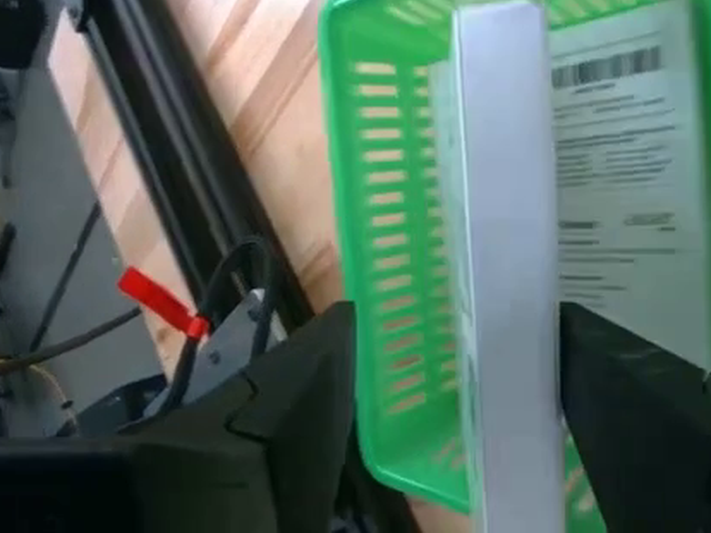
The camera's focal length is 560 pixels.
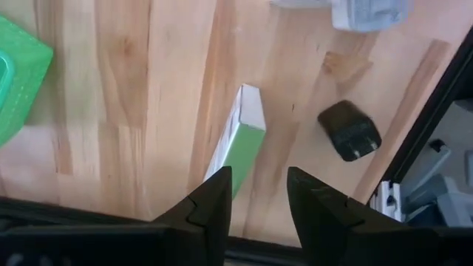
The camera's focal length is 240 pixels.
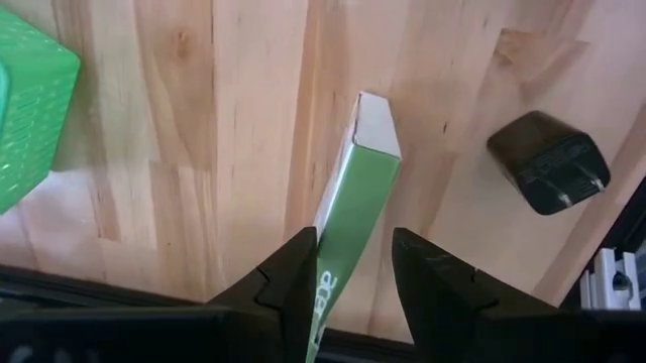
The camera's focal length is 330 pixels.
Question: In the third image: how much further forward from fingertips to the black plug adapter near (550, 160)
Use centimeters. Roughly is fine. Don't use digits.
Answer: Three centimetres

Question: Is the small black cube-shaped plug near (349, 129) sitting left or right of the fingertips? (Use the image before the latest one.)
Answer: Right

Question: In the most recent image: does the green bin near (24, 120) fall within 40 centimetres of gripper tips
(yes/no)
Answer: Yes

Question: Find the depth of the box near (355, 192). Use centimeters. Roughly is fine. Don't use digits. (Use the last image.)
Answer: Ten centimetres

